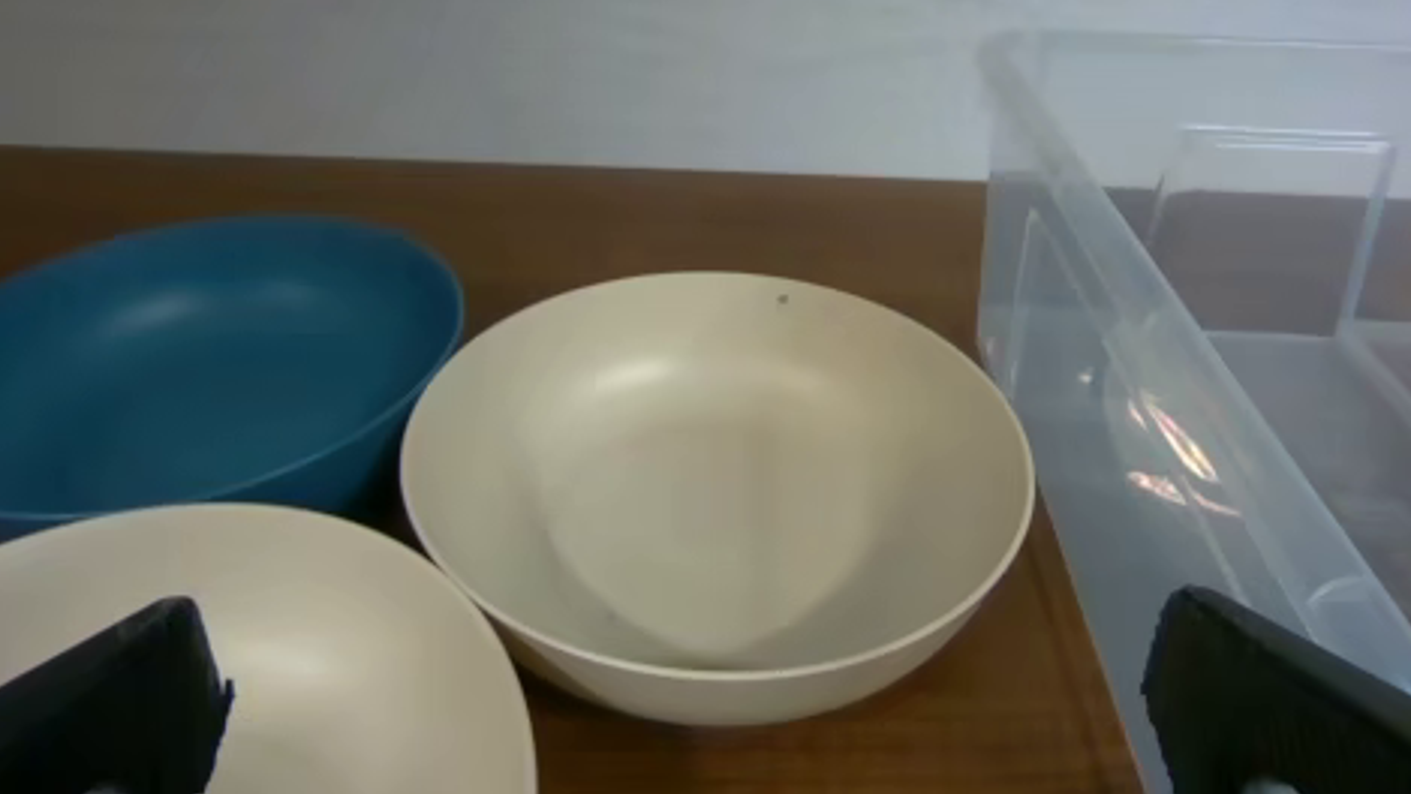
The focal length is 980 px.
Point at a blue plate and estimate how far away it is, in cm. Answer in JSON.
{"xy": [200, 362], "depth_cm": 42.6}
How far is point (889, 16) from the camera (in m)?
0.571
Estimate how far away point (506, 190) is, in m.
0.600
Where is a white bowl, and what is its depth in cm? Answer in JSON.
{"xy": [714, 464], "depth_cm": 37.3}
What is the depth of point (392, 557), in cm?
26.0
